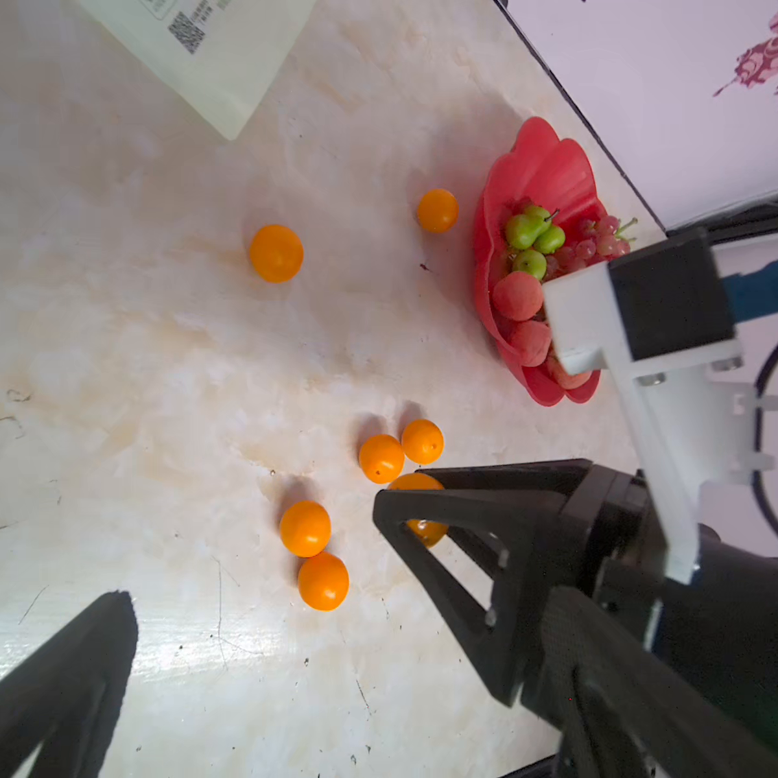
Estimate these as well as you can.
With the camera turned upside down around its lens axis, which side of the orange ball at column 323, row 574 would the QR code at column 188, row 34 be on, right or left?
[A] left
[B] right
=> [B] right
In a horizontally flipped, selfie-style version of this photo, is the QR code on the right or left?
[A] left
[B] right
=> [B] right
